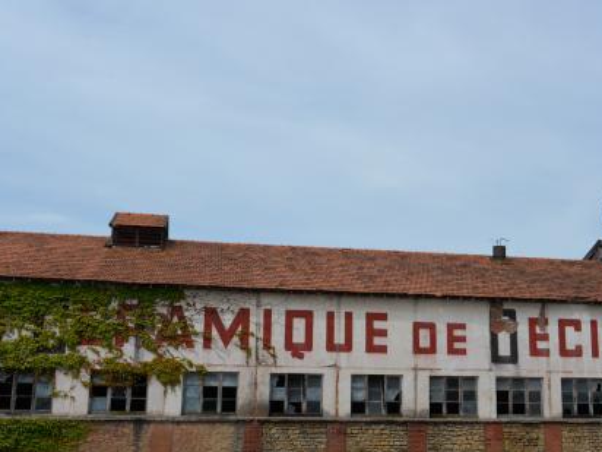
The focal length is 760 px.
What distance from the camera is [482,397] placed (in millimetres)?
26885

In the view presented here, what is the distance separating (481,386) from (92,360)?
526 inches

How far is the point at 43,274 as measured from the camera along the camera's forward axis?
25867 millimetres

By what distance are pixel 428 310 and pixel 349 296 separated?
115 inches

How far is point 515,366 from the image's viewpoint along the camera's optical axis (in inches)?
1072

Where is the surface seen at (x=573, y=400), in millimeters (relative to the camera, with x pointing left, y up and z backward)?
(-9875, -6307, -27346)

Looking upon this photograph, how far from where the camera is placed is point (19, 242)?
29.2 m

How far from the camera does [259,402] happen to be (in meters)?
25.8

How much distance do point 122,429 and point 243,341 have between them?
186 inches

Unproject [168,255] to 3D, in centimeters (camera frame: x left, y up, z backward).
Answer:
(501, -111, -2929)

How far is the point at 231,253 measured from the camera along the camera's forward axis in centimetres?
3005

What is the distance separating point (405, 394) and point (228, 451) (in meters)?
6.32

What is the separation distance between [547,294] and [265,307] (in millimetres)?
10496

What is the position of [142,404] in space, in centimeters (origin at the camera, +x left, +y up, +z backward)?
(516, -581, -2533)

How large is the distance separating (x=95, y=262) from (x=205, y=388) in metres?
6.08

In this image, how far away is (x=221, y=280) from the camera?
88.2 ft

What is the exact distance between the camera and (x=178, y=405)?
999 inches

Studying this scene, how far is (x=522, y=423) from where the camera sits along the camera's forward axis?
26.6m
